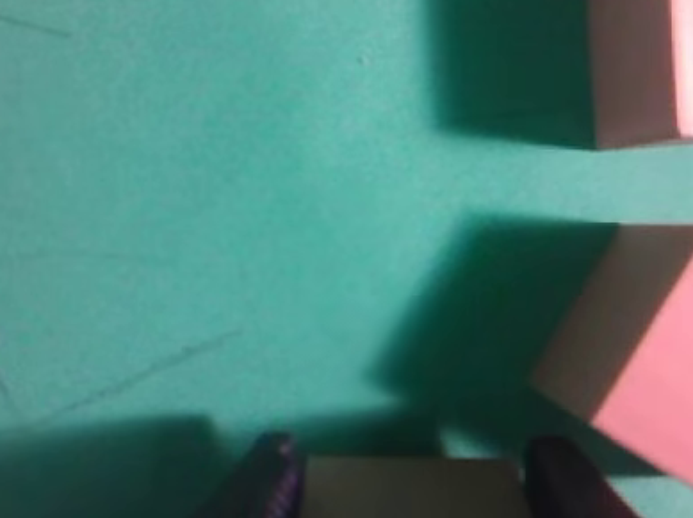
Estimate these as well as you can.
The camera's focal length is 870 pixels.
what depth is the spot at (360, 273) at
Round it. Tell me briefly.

From the lens, the spot at (360, 273) is about 5 inches away.

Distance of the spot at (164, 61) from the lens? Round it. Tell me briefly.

The spot at (164, 61) sits 5 inches from the camera.

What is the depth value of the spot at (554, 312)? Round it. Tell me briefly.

The spot at (554, 312) lies at roughly 5 inches from the camera.

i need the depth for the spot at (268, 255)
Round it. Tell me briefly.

The spot at (268, 255) sits 5 inches from the camera.

